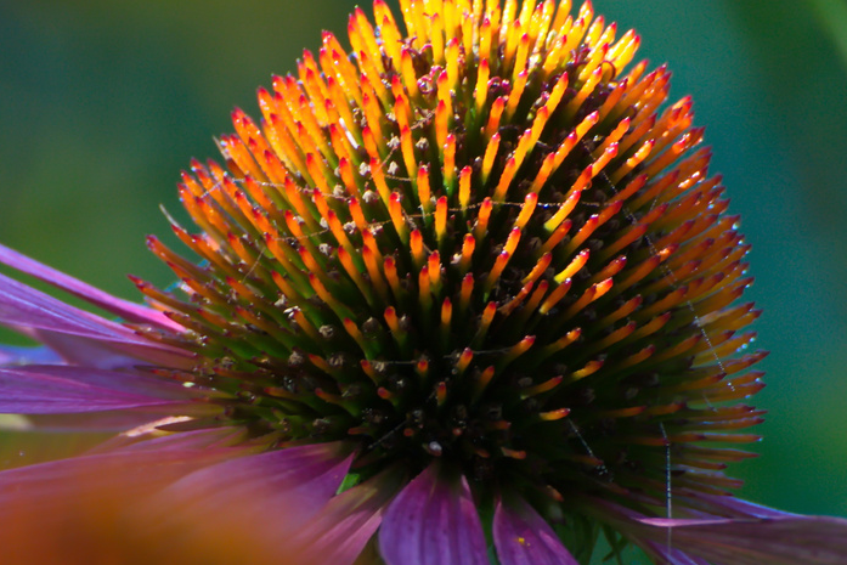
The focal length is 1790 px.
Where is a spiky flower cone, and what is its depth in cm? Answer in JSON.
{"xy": [473, 255], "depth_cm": 10.0}
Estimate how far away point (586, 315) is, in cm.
10.0
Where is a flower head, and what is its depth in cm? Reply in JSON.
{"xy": [429, 418], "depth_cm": 9.6}
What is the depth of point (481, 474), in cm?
9.5
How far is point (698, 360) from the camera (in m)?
0.10
